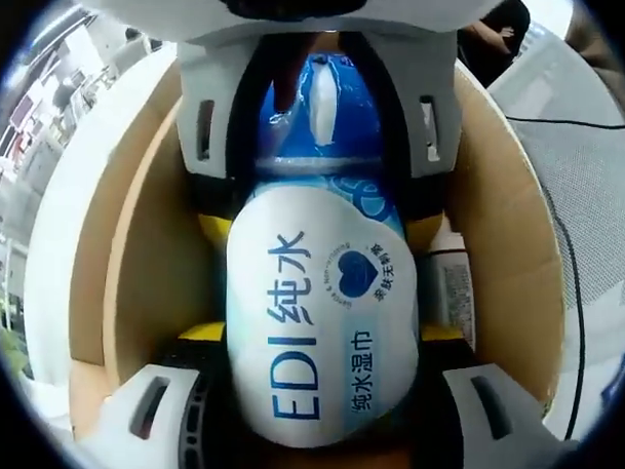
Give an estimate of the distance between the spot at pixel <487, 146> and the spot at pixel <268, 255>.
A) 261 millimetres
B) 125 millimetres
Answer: B)
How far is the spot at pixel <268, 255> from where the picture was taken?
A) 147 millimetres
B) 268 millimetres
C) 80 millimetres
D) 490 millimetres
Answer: C)
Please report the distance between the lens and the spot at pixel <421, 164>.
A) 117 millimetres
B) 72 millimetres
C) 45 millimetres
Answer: B)
